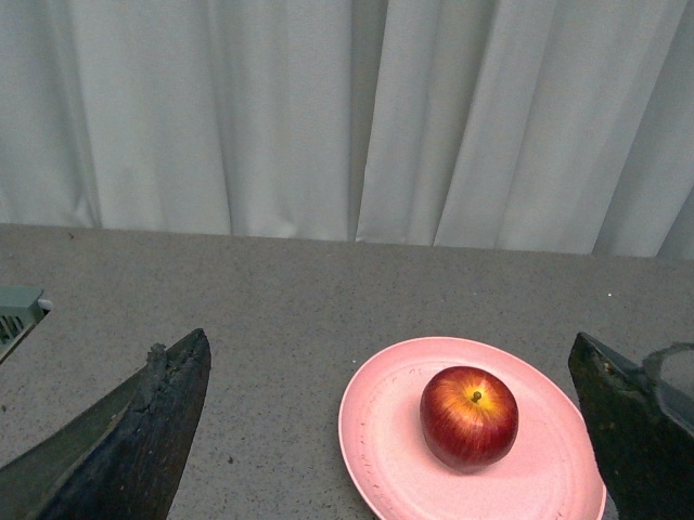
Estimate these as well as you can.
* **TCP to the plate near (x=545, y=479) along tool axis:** 147mm.
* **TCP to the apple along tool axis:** 159mm.
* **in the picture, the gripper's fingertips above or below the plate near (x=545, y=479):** Above.
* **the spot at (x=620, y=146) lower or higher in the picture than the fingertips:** Higher.
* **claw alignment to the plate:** 161mm right; 274mm down.
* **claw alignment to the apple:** 87mm right; 200mm down.
